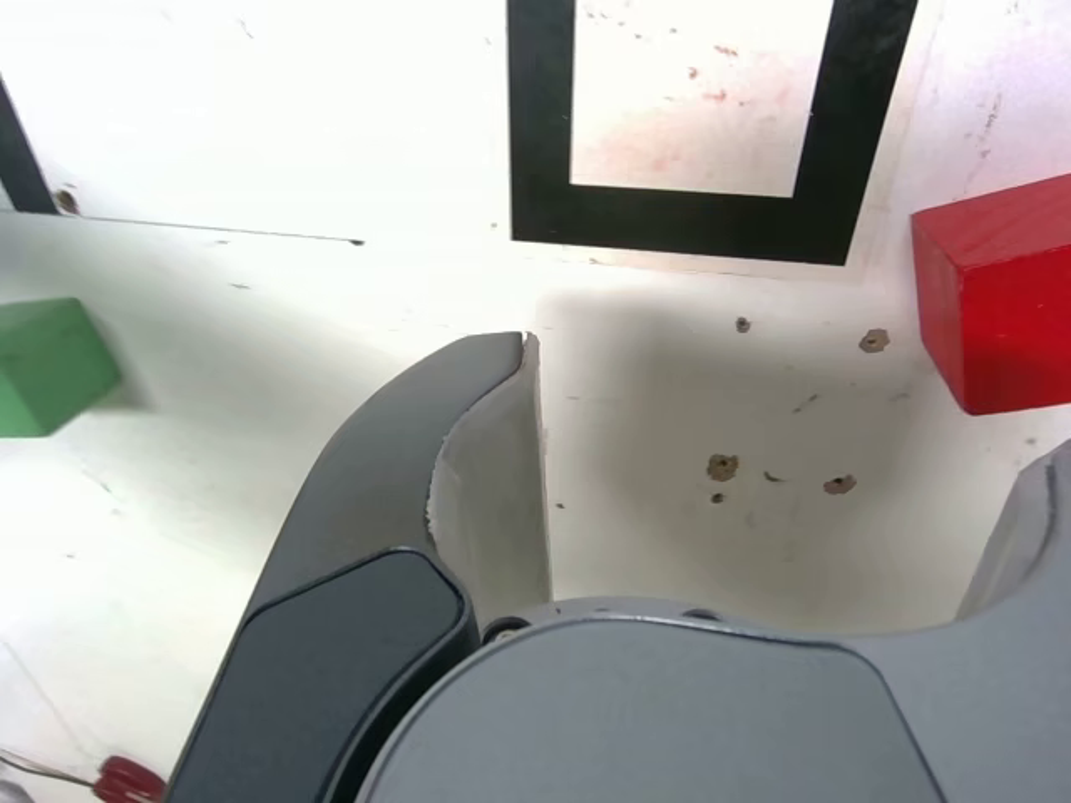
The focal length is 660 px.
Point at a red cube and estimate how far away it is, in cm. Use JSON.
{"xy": [994, 320], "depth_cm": 14.4}
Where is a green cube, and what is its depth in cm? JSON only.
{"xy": [51, 365], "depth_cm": 24.5}
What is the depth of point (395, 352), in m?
0.236
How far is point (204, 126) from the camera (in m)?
0.204
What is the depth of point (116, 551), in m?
0.349
